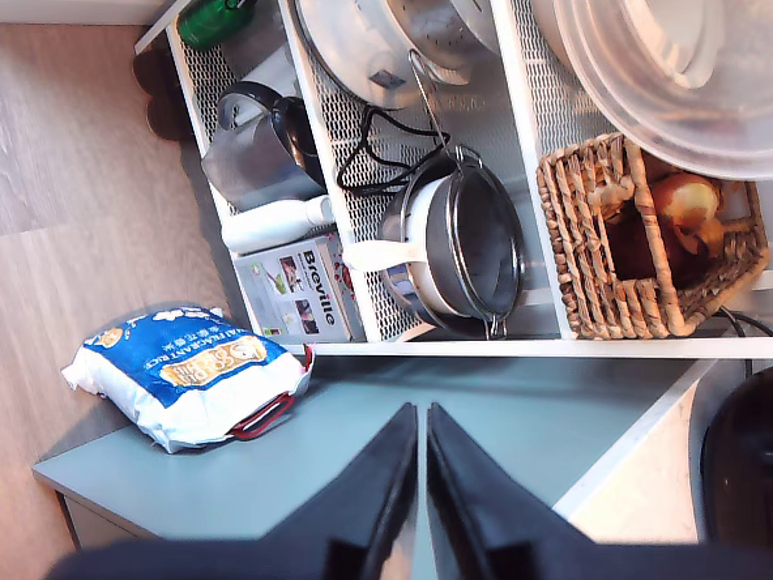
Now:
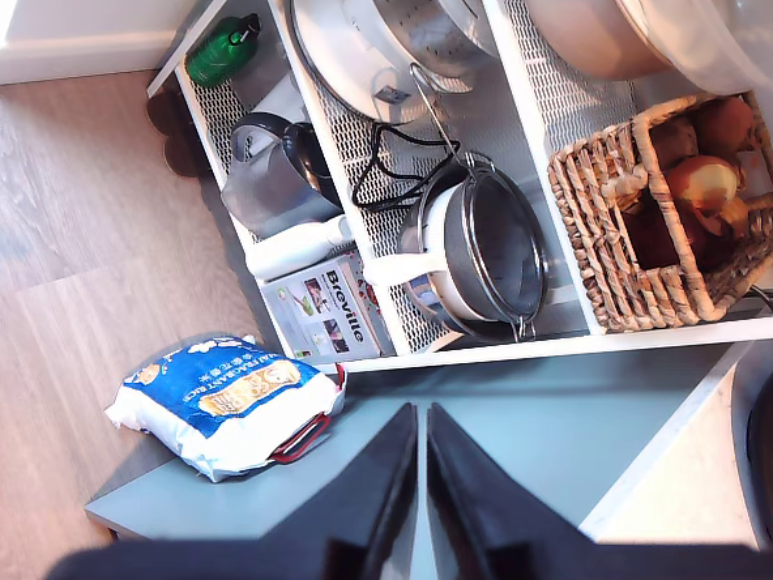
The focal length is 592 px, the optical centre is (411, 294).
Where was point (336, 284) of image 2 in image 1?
[312, 264]
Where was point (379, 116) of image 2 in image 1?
[372, 100]
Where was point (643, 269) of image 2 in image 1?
[619, 279]
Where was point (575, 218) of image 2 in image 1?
[558, 222]
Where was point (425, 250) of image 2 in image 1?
[405, 239]
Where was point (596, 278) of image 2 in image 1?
[572, 284]
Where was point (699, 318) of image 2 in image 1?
[668, 332]
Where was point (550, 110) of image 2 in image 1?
[544, 112]
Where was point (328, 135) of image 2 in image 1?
[318, 112]
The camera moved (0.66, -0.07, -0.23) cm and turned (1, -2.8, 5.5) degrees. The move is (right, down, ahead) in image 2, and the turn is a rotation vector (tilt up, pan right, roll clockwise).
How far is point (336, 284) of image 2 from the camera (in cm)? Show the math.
Same point in image 1: (312, 264)
Lens distortion: small
With the camera's turn undone = (312, 264) rotated by (-1, 2.8, -5.5) degrees = (340, 283)
Shift in x = 340 − 336 = 4 px, too small to triangulate
Depth by eye ≈ 96.1 cm
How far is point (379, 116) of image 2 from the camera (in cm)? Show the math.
Same point in image 1: (372, 100)
Lens distortion: small
With the camera's turn undone = (372, 100) rotated by (-1, 2.8, -5.5) degrees = (383, 115)
Shift in x = 383 − 379 = 4 px, too small to triangulate
Depth by eye ≈ 86.6 cm
